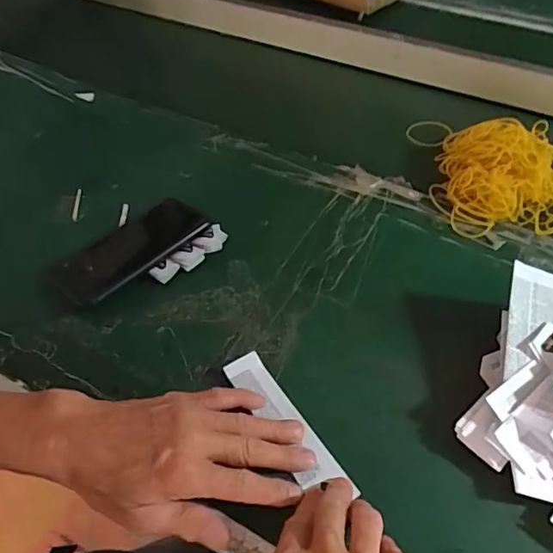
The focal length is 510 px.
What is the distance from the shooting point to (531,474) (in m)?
0.369

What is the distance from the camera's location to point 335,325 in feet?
1.545

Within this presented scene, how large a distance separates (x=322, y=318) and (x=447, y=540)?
0.666ft

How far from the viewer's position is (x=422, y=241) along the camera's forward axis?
1.769 feet

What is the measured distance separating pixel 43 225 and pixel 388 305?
0.372 m

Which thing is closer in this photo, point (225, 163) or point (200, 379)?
point (200, 379)

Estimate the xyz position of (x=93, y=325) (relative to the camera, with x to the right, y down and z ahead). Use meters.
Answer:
(-0.168, 0.045, 0.462)

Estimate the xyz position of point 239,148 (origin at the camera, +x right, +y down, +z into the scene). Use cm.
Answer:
(-4.5, -15.7, 61.8)

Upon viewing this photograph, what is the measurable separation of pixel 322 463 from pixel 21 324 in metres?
0.297

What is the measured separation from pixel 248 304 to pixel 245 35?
18.92 inches

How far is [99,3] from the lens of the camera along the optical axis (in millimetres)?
840

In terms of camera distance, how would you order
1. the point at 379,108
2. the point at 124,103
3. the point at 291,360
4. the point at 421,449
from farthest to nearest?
the point at 379,108 > the point at 124,103 > the point at 291,360 > the point at 421,449

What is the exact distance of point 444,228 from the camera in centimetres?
54.8

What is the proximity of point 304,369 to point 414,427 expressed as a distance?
100mm

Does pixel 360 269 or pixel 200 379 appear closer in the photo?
pixel 200 379

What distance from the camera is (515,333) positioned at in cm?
41.3

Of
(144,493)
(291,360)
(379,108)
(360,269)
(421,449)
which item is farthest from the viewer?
(379,108)

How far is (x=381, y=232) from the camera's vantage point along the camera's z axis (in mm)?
549

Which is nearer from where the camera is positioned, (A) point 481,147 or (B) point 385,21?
(A) point 481,147

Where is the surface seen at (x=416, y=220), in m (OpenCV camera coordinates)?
(0.153, -0.061, 0.555)

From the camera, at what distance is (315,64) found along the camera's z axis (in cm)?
77.5

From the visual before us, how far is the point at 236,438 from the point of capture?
0.366 metres

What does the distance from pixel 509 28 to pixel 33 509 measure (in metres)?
1.247
